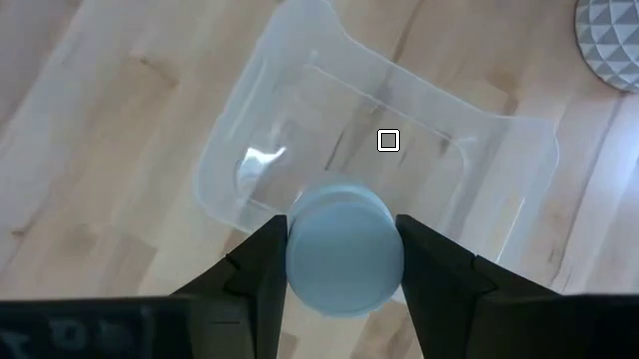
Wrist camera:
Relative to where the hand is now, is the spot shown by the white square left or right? right
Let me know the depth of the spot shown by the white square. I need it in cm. 27.3
